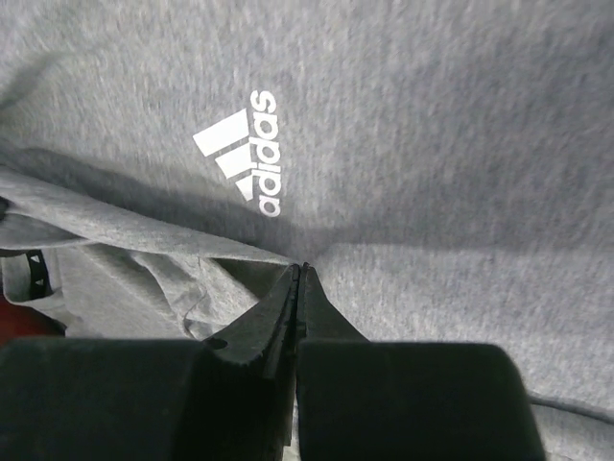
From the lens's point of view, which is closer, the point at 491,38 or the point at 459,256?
the point at 491,38

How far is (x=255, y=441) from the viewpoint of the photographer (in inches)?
2.38

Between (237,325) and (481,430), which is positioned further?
(237,325)

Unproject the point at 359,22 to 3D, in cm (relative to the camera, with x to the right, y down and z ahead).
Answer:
(1.3, -5.9, 10.8)

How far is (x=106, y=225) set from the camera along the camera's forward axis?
0.574ft

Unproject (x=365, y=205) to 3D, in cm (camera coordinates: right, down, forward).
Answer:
(1.9, -0.9, 14.5)

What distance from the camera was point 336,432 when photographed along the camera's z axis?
0.029 metres

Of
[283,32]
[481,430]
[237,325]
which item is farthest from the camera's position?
[283,32]

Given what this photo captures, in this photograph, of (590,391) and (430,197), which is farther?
(590,391)

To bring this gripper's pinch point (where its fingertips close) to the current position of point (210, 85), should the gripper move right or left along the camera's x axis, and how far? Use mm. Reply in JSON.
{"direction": "left", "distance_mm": 33}

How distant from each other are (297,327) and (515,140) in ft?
0.275

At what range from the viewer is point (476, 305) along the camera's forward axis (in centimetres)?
15.4

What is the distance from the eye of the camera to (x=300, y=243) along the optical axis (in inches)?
6.66

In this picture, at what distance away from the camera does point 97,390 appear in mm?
31

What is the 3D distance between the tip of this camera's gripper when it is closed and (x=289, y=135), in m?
0.054

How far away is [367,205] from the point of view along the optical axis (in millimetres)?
145

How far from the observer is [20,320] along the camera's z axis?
0.332 metres

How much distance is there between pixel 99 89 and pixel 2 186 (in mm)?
76

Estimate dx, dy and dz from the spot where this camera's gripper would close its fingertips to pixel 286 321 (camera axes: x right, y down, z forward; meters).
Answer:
(-0.002, 0.004, -0.056)

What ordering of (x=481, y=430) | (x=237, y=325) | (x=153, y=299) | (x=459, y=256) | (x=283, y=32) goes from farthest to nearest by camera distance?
(x=153, y=299), (x=459, y=256), (x=283, y=32), (x=237, y=325), (x=481, y=430)

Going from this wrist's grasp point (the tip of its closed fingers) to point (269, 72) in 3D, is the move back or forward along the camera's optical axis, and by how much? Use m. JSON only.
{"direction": "back", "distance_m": 0.022}

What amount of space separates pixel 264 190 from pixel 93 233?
89 millimetres

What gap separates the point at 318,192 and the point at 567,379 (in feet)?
0.434

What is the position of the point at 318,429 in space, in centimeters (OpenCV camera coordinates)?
(0.0, 1.6, 2.9)

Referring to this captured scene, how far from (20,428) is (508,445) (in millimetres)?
38

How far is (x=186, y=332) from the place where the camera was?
0.236 meters

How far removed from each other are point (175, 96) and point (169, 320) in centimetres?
14.2
